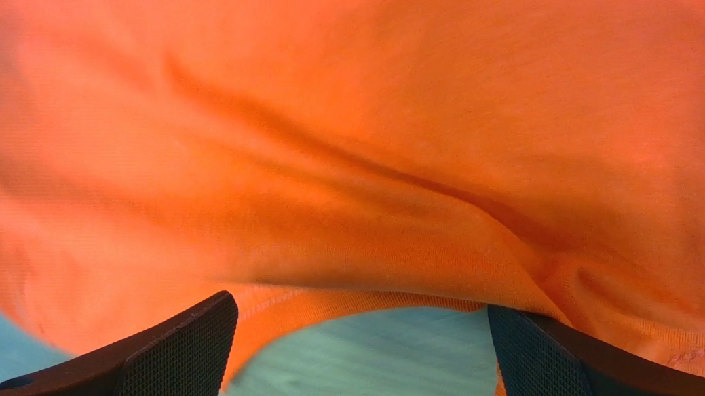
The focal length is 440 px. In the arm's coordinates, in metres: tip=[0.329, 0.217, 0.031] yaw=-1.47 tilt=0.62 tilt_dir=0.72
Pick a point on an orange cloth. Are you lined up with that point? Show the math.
Orange cloth: pixel (328, 155)
Going straight down, the gripper lands at: (378, 285)
Error right in the picture: about -0.021 m
Error up in the picture: about 0.045 m
Picture right, in the arm's axes = (cos(yaw), sin(yaw)) = (cos(-1.47), sin(-1.47)) = (0.101, -0.995)
Picture up, in the arm's axes = (-sin(yaw), cos(yaw)) = (0.995, 0.101)
Move = error right * picture right + error up * picture up = -0.021 * (0.101, -0.995) + 0.045 * (0.995, 0.101) = (0.043, 0.025) m
Goal = tip + move = (0.329, 0.217) + (0.043, 0.025) = (0.372, 0.242) m
Distance to move = sqrt(0.043^2 + 0.025^2) = 0.050 m
Lined up (within 0.02 m)? 0.050 >= 0.02, so no
